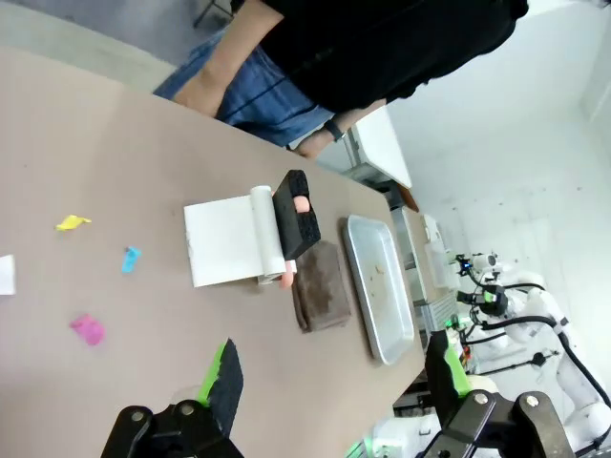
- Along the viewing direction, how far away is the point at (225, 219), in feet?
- 1.4 ft
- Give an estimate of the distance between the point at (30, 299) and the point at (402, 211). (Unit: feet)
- 6.8 ft
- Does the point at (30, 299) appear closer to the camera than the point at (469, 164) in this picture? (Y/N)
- Y
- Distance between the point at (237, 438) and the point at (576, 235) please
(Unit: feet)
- 12.2 ft
